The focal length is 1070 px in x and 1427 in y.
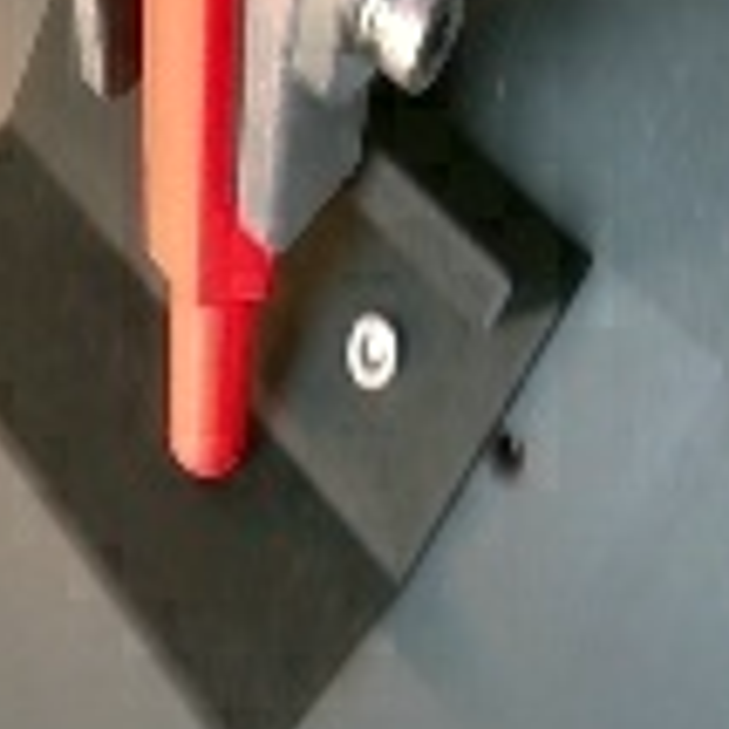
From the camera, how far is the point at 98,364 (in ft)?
0.71

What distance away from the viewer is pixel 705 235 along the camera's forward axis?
7.42 inches

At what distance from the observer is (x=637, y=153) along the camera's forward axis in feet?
0.63

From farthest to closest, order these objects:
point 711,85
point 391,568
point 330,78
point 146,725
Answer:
point 146,725
point 391,568
point 711,85
point 330,78

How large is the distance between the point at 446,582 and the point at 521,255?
0.07 meters

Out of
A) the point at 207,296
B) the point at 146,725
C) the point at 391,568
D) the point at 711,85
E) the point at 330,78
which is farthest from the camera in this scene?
the point at 146,725

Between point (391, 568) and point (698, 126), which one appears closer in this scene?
point (698, 126)

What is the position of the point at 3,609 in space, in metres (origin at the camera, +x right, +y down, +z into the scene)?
(-0.092, 0.048, 0.262)

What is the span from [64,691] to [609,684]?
0.13m

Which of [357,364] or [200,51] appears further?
[357,364]

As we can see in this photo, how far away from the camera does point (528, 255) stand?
6.61 inches

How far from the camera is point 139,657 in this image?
9.65 inches

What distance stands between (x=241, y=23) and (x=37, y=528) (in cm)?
15.5

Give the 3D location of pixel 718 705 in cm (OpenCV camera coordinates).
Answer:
(5.8, 4.3, 19.5)

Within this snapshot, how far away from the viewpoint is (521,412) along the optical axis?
8.02 inches

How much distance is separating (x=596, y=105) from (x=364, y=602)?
79mm

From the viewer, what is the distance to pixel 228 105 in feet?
0.46

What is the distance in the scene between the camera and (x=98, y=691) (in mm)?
251

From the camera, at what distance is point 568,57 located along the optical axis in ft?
0.64

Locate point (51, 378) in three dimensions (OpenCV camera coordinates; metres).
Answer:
(-0.064, 0.002, 0.213)

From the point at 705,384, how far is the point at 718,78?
38mm

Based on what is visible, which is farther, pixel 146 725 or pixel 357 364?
pixel 146 725

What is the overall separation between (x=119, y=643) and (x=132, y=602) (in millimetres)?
55
